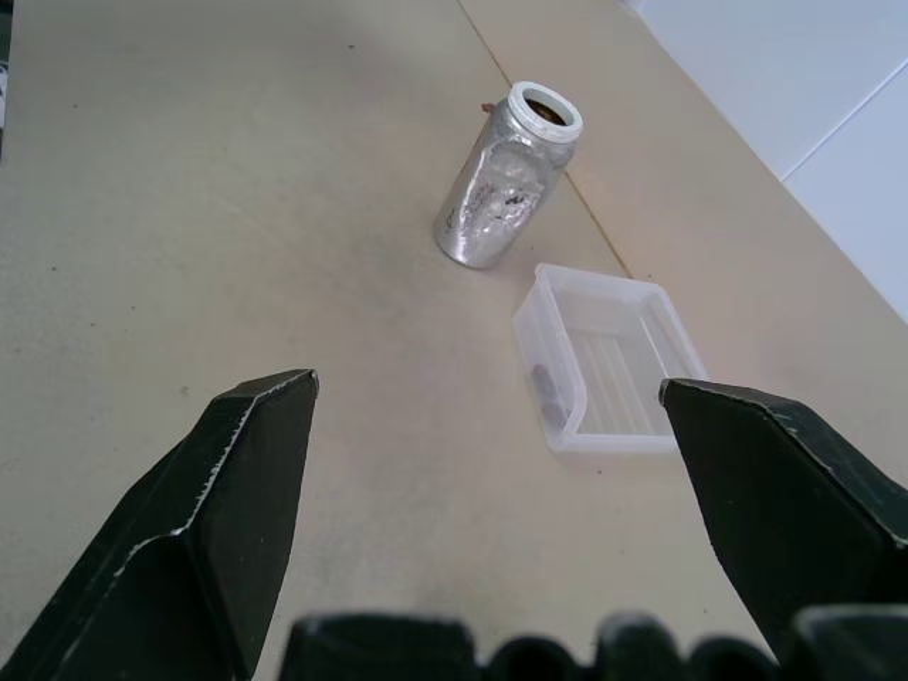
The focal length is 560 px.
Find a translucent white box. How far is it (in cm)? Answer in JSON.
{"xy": [600, 336], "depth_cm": 36.4}
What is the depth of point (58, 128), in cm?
29.2
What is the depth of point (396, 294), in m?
0.321
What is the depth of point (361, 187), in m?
0.365
